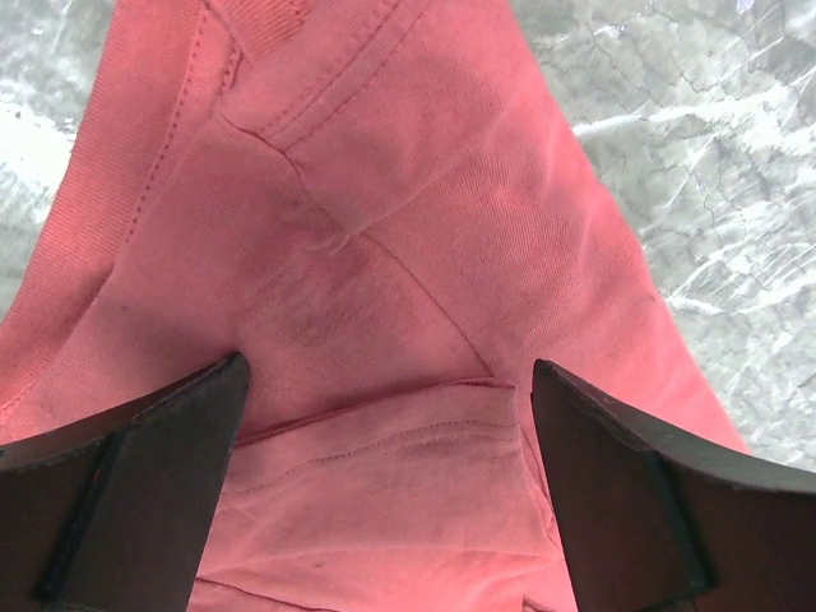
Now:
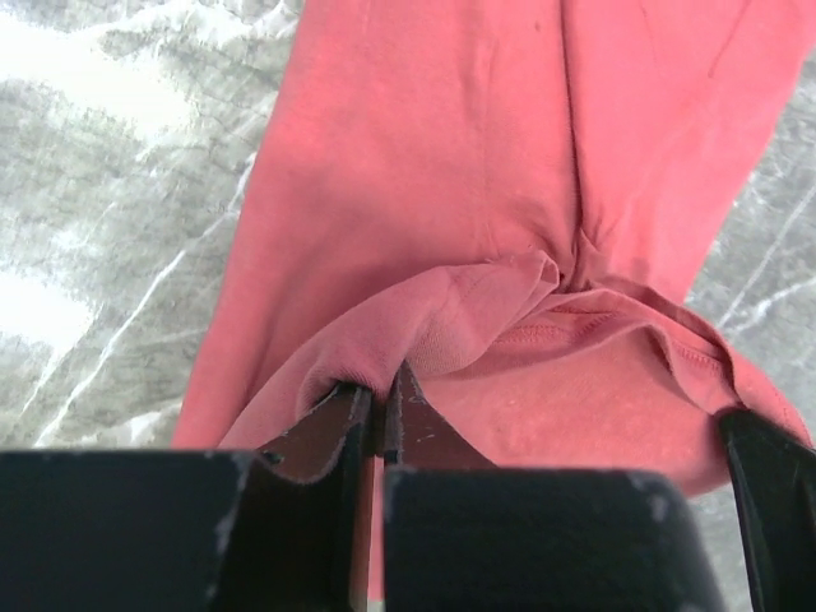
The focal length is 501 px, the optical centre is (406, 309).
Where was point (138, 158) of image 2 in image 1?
[640, 231]
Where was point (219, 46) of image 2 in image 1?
[751, 150]
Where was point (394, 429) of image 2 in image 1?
on the gripper
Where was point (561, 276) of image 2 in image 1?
out of view
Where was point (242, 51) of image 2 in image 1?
[764, 159]
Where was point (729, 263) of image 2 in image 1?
out of view
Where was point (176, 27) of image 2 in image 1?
[734, 124]
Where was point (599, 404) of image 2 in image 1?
out of view
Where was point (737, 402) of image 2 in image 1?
out of view
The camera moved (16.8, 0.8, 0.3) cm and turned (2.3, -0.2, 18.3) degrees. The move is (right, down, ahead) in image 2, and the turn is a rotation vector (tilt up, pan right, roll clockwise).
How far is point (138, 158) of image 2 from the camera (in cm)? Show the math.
In image 1: (640, 231)
Lens distortion: small
Corrected for the turn = (640, 231) rotated by (-2.3, 0.2, -18.3) degrees = (607, 182)
Shift in x = 607 - 138 = 469 px
Pixels from centre = 607 - 406 = 201 px
Depth = (focal length * move right - pixels from centre * move ahead) / shift = (501 * 16.8 - 201 * 0.3) / 469 = (8416.8 - 60.3) / 469 = 8356.5 / 469 = 17.8 cm
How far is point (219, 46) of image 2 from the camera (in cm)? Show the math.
In image 1: (751, 150)
Lens distortion: small
Corrected for the turn = (751, 150) rotated by (-2.3, 0.2, -18.3) degrees = (685, 73)
Shift in x = 685 - 219 = 466 px
Pixels from centre = 685 - 406 = 279 px
Depth = (focal length * move right - pixels from centre * move ahead) / shift = (501 * 16.8 - 279 * 0.3) / 466 = (8416.8 - 83.7) / 466 = 8333.1 / 466 = 17.9 cm
